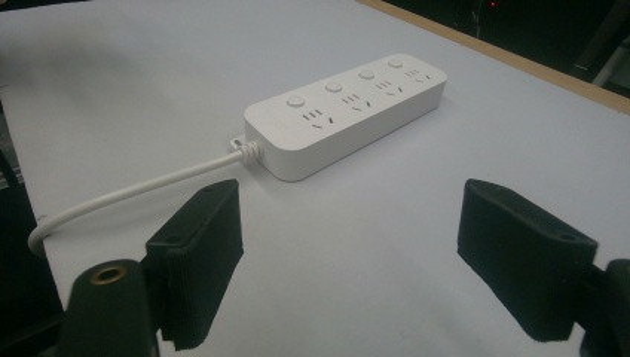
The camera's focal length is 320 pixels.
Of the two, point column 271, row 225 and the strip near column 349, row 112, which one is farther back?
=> I think the strip near column 349, row 112.
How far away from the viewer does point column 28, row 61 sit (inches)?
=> Close to 13.6 in.
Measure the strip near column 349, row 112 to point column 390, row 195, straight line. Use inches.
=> About 2.9 in, straight-line.
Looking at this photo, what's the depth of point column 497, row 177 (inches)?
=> It's roughly 10.5 in from the lens.
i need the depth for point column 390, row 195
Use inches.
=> About 9.6 in from the camera.
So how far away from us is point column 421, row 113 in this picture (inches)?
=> Around 12.5 in.
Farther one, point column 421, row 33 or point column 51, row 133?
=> It's point column 421, row 33.
